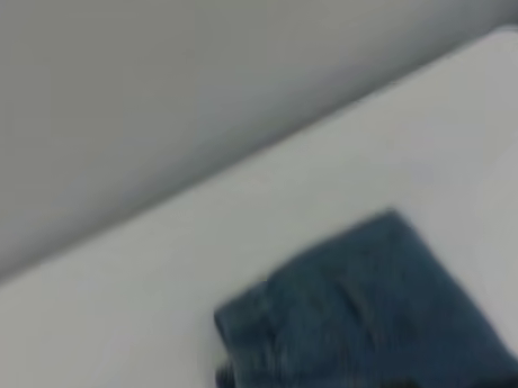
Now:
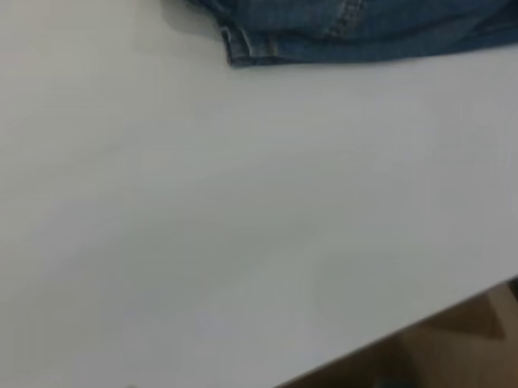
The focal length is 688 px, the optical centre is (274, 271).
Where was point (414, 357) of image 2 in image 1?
out of view
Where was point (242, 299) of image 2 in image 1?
out of view
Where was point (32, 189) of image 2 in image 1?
out of view
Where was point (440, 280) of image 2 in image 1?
out of view
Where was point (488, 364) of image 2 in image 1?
out of view
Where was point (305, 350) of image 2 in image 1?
out of view
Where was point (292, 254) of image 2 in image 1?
out of view
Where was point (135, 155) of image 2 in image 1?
out of view
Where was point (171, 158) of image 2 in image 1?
out of view
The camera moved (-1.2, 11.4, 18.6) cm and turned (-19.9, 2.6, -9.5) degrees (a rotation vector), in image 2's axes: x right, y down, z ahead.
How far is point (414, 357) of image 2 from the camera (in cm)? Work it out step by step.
Match in image 1: out of view, so can't triangulate
Depth by eye ≈ 131.7 cm
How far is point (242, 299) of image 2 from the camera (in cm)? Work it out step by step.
Match in image 1: out of view, so can't triangulate
Depth by eye ≈ 42.6 cm
